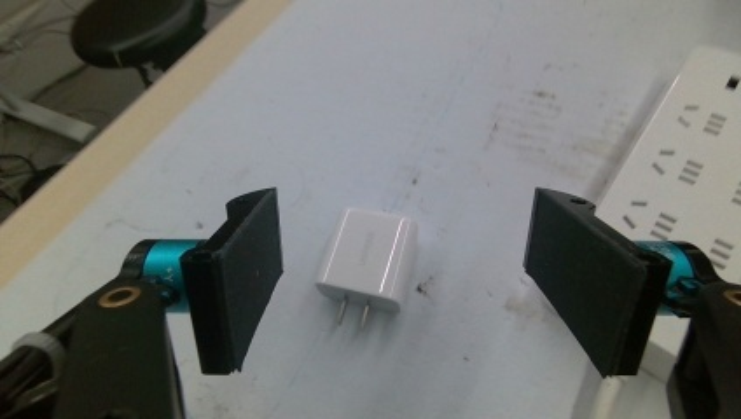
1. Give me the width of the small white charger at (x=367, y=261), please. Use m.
My estimate is 0.045 m.
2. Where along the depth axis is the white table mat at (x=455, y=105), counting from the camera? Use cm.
Depth: 29.0 cm.
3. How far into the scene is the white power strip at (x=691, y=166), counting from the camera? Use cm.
Maybe 20.7 cm.
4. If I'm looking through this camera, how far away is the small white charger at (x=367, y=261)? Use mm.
I'd estimate 201 mm.
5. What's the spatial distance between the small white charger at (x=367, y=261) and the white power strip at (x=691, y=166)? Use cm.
Best guess: 18.6 cm.
